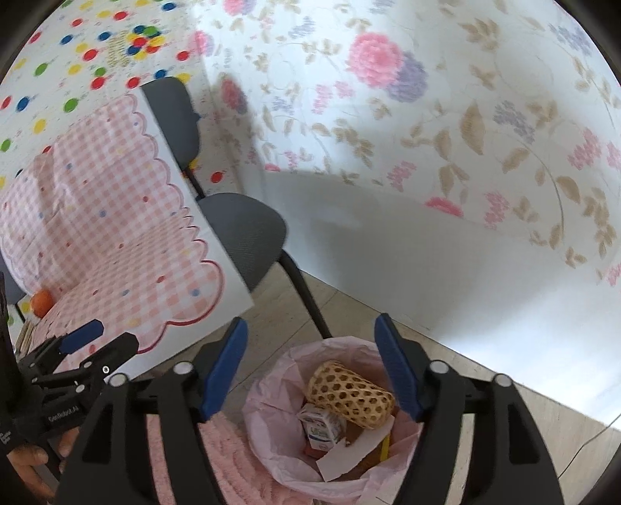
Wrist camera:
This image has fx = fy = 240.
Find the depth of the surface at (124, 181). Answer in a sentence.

The scene depth at the surface at (124, 181) is 40.1 cm.

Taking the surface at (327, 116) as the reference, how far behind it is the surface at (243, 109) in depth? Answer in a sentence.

The distance from the camera to the surface at (243, 109) minus the distance to the surface at (327, 116) comes out to 16.1 cm.

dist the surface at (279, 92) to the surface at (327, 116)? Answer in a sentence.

A straight line from the surface at (279, 92) to the surface at (327, 116) would be 15.5 cm long.

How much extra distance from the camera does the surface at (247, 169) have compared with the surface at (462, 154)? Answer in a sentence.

The offset in depth of the surface at (247, 169) relative to the surface at (462, 154) is 48.2 cm.

